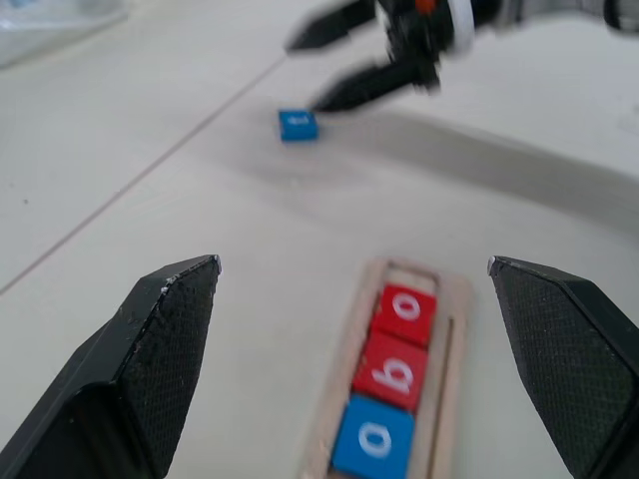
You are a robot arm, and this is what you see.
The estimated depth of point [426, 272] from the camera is 23.1 centimetres.
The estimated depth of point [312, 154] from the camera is 29.1 centimetres.
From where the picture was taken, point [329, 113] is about 27.6 centimetres away.
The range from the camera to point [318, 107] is 27.8 centimetres.
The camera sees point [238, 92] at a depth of 33.0 centimetres.
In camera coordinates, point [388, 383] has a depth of 18.4 centimetres.
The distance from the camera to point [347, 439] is 16.8 centimetres.
